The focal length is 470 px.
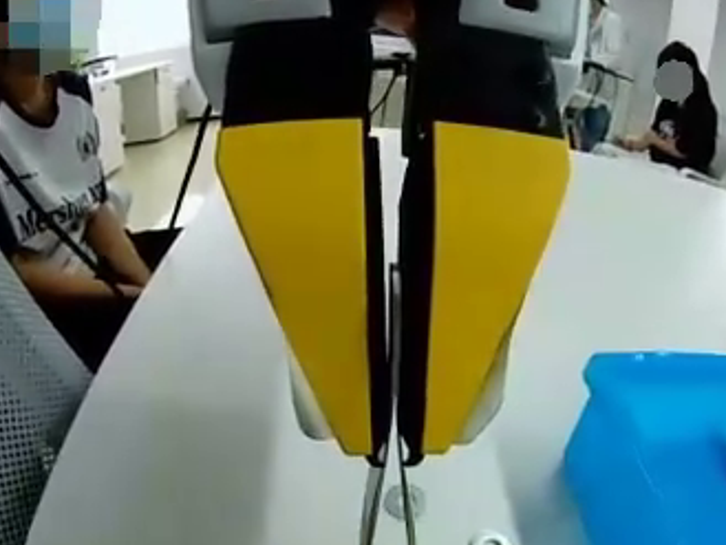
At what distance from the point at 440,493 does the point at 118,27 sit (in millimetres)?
5106

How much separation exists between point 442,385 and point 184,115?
4836 mm

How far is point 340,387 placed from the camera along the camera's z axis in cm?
6.0

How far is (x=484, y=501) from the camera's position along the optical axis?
158 mm

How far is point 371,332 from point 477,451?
144 millimetres

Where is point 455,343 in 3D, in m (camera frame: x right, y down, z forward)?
(0.012, 0.009, 0.060)

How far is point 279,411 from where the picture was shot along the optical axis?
0.20 meters

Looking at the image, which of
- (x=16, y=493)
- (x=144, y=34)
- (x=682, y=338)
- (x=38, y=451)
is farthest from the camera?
(x=144, y=34)

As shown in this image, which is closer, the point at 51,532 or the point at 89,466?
the point at 51,532

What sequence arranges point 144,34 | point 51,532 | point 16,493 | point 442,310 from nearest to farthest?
point 442,310
point 51,532
point 16,493
point 144,34

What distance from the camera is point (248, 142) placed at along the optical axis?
6.2 centimetres

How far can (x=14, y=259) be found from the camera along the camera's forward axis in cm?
56.3

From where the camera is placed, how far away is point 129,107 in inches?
138.57

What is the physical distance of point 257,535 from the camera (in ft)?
0.47

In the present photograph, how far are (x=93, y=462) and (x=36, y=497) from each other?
0.05 m

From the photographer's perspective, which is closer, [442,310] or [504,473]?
[442,310]

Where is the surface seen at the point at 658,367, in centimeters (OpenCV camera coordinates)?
(11.7, 3.3, 15.6)

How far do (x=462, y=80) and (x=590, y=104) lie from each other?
2.36m

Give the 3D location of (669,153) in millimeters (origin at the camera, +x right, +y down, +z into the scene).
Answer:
(1407, -643, 1822)

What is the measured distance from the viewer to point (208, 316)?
26.1cm

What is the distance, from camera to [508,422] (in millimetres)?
195

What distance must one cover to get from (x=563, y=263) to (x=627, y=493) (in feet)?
0.79

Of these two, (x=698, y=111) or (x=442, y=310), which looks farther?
(x=698, y=111)
